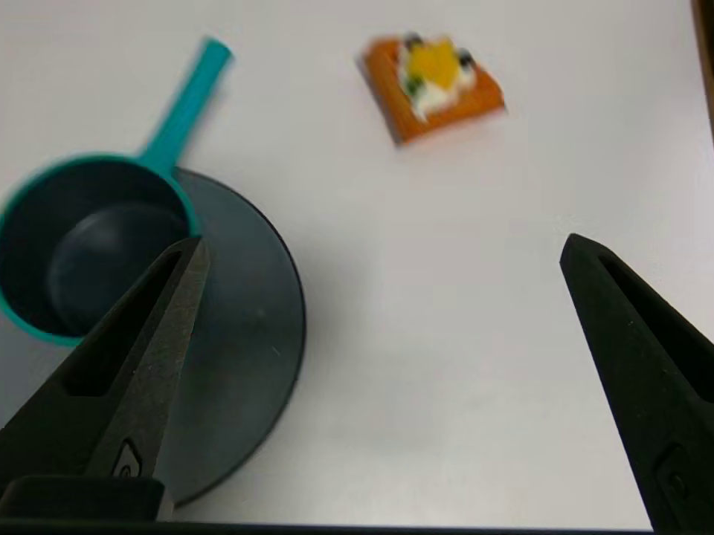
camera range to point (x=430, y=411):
32.6 centimeters.
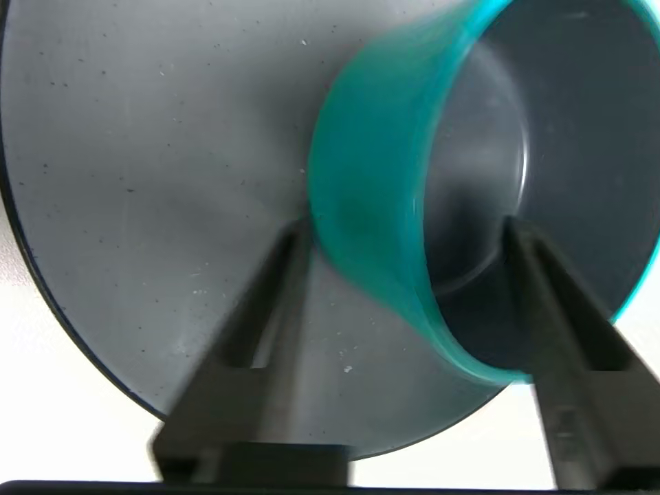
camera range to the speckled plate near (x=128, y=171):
13.5 centimeters.
